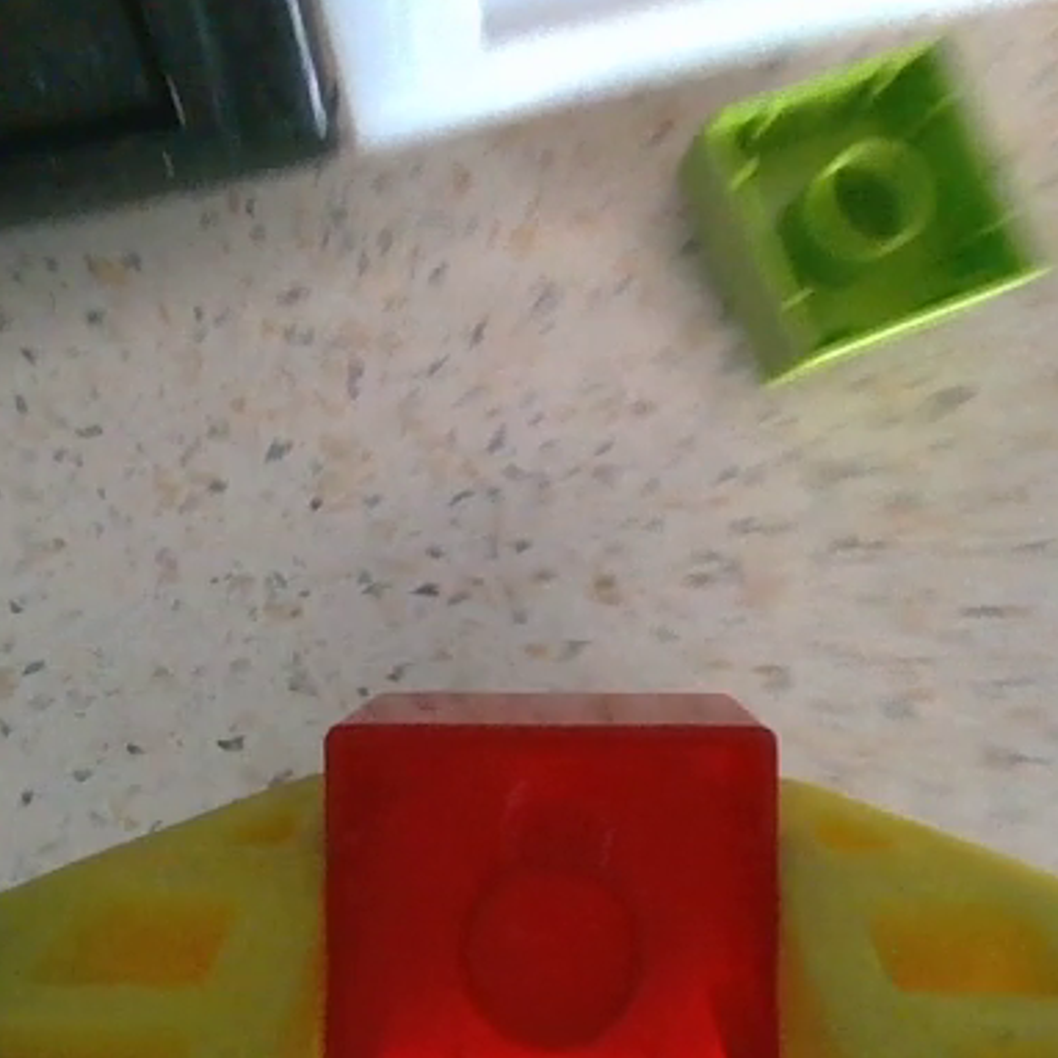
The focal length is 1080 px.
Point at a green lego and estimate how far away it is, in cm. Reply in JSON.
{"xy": [849, 197], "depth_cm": 12.9}
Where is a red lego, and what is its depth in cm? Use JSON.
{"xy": [553, 866], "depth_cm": 7.1}
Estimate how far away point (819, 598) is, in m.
0.143
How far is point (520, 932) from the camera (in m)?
0.070
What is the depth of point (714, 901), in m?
0.071
